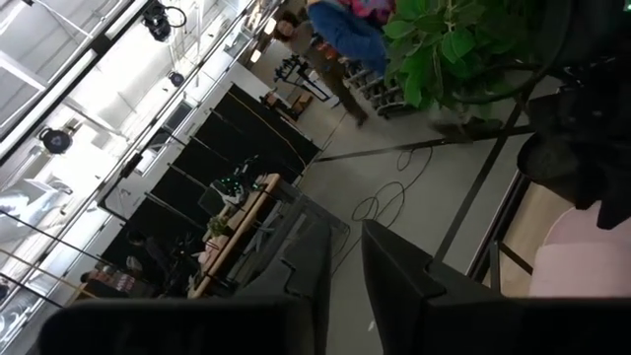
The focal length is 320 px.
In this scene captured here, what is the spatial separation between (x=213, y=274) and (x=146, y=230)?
1760 millimetres

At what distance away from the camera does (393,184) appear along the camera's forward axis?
9.828 ft

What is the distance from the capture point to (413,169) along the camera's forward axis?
9.552 feet

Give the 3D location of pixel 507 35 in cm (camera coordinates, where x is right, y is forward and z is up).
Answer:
(19.2, 32.0, 14.8)

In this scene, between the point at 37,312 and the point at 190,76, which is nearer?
the point at 37,312

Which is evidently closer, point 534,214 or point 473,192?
point 534,214

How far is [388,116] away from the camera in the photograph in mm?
4040

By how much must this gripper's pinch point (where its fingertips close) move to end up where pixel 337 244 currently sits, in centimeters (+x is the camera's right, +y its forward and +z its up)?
(17.3, 286.8, -57.2)

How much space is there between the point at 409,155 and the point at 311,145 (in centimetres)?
192.6

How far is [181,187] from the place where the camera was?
13.239 feet

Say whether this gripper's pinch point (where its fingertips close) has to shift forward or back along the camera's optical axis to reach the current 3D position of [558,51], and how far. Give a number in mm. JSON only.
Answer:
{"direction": "forward", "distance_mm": 169}

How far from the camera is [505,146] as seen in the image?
219.8 cm

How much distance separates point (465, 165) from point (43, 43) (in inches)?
152.99

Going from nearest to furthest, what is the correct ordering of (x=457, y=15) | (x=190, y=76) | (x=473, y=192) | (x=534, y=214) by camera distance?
1. (x=457, y=15)
2. (x=534, y=214)
3. (x=473, y=192)
4. (x=190, y=76)

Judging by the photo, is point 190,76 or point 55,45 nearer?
point 55,45

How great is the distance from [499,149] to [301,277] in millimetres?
2517

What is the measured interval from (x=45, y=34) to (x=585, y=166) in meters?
4.017

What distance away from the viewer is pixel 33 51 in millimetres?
2895

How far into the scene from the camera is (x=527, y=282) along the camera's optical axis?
19.82 inches

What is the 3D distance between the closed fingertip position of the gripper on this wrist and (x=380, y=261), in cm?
2.7

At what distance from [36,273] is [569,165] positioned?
4.821m

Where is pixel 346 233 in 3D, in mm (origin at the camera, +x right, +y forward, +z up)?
(269, 3014, -496)

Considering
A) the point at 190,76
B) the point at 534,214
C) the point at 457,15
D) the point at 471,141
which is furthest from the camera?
the point at 190,76

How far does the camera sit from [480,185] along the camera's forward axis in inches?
84.18

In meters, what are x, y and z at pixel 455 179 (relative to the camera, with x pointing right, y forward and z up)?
(1.026, 2.385, 0.004)

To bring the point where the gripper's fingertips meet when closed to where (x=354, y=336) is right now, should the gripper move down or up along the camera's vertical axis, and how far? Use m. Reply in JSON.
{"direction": "down", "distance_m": 0.972}

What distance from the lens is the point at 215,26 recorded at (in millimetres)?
4724
